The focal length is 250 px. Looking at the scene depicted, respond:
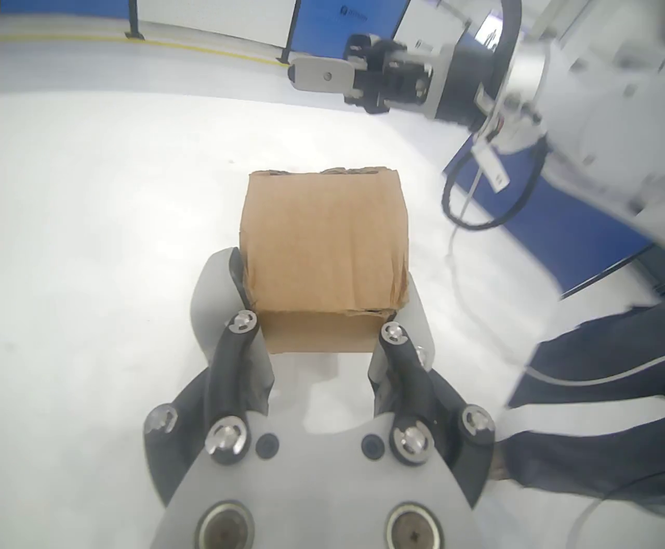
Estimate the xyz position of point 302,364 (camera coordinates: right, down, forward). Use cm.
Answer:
(-1.7, 7.4, 20.5)

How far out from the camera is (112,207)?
0.227m

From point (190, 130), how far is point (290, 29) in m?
3.138

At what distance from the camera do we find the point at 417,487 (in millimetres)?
51

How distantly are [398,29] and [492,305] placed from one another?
411.3 cm

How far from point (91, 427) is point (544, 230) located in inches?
28.21

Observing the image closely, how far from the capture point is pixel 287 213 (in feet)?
0.387

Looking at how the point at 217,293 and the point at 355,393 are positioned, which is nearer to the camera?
the point at 217,293

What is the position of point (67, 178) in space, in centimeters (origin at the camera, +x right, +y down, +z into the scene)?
(-25.3, -9.4, 22.8)

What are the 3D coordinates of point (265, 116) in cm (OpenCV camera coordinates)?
(-10.2, -28.1, 43.6)

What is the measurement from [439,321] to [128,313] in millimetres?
302

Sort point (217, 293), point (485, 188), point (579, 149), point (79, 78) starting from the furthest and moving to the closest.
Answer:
point (79, 78) > point (485, 188) > point (579, 149) > point (217, 293)

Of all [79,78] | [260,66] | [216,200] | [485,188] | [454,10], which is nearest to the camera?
[216,200]

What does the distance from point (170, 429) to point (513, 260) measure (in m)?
0.550

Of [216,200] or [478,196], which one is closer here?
[216,200]

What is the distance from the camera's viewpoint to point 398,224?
0.380ft

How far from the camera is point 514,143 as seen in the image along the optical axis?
171 mm

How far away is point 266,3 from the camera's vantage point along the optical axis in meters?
2.153

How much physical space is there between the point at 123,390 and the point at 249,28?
129.91 inches

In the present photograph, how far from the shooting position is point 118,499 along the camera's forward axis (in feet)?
0.403

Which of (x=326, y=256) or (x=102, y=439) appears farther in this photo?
(x=102, y=439)

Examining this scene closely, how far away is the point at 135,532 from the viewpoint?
117mm

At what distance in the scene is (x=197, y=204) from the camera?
0.872 ft
